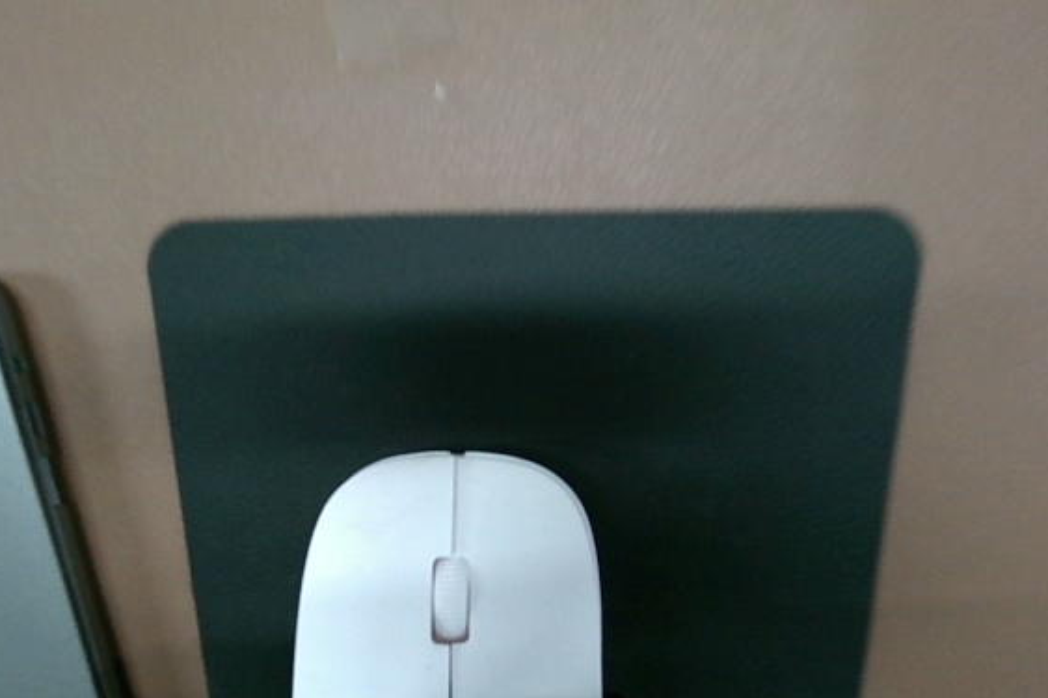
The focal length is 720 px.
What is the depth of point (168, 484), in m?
0.170
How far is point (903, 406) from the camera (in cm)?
15.6
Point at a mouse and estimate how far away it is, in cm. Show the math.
Pixel: (447, 656)
Edge pixels: (293, 671), (600, 671)
Size in the image = 600 − 293 = 307 px
Actual size ≈ 5.8 cm
Depth = focal length × actual size ÷ size in the image = 720 × 5.8 ÷ 307 = 13.6 cm
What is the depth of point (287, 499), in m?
0.169
